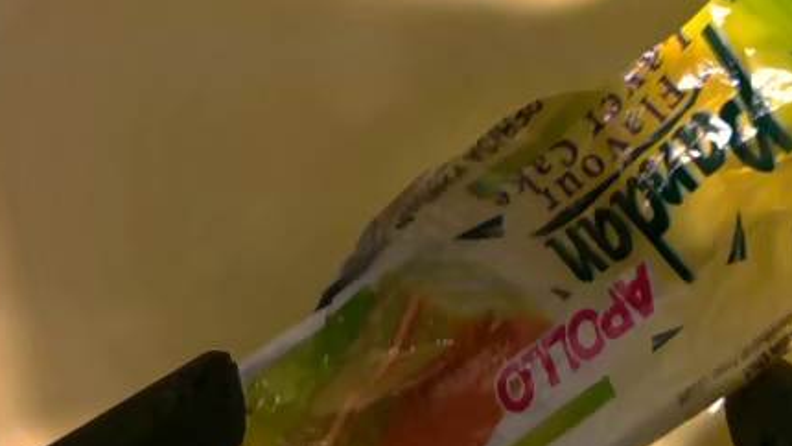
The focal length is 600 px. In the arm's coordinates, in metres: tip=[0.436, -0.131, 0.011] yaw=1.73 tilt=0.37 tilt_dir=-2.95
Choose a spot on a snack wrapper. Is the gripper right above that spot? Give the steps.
Snack wrapper: pixel (594, 271)
Where the gripper would land: (476, 382)
Error right in the picture ≈ 0.017 m
Error up in the picture ≈ 0.019 m
Picture right, in the arm's axes = (cos(yaw), sin(yaw)) = (cos(1.73), sin(1.73)) = (-0.159, 0.987)
Picture up, in the arm's axes = (-sin(yaw), cos(yaw)) = (-0.987, -0.159)
Move = error right × picture right + error up × picture up = 0.017 × (-0.159, 0.987) + 0.019 × (-0.987, -0.159) = (-0.021, 0.014) m
Target = tip + move = (0.436, -0.131) + (-0.021, 0.014) = (0.415, -0.117) m
Distance to move = √((-0.021)² + 0.014²) = 0.025 m
Lined up (within 0.02 m)? 0.025 ≥ 0.02, so no
